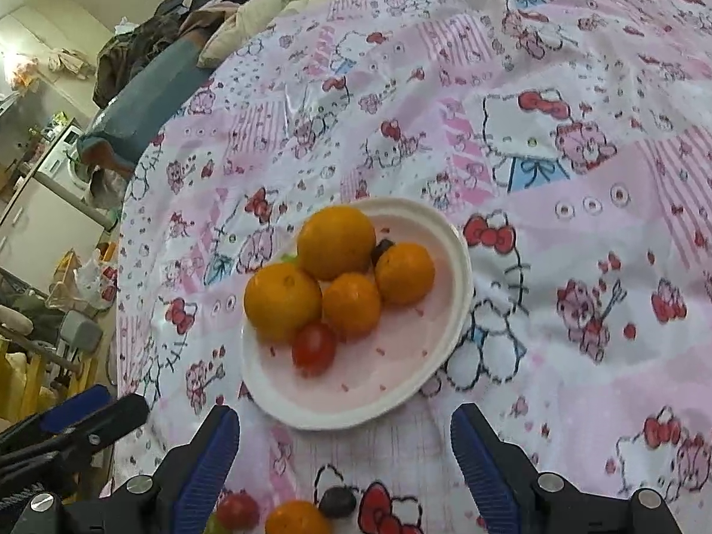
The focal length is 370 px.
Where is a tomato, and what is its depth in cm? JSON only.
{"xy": [314, 345], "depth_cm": 27.1}
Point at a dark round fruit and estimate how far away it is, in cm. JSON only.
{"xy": [337, 502], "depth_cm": 21.6}
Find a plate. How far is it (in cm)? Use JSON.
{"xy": [374, 375], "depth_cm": 25.6}
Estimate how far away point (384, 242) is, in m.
0.29
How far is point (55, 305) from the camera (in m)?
1.68
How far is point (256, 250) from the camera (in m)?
0.37
